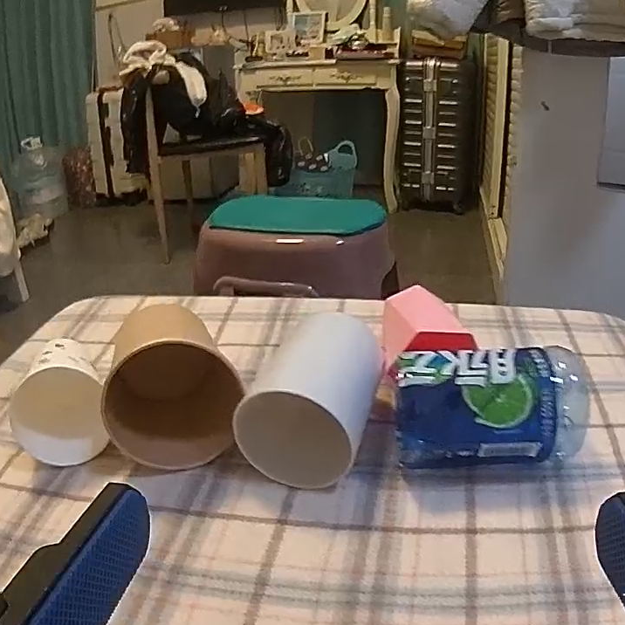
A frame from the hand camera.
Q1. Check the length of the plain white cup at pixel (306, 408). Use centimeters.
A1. 11.5 cm

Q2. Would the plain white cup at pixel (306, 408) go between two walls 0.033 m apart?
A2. no

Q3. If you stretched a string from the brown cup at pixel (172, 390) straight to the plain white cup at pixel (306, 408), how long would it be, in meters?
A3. 0.115 m

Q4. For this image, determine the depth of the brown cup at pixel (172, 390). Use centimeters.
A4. 34.3 cm

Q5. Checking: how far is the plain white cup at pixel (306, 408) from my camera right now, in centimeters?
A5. 28.4 cm

